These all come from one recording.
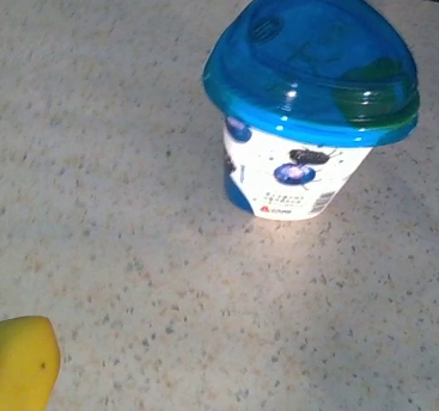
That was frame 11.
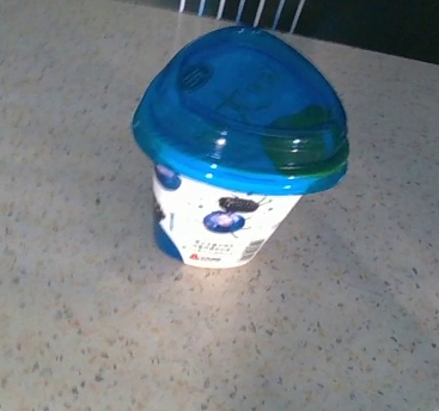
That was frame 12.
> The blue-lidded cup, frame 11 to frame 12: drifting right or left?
left
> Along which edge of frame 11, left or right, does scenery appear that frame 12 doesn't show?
left
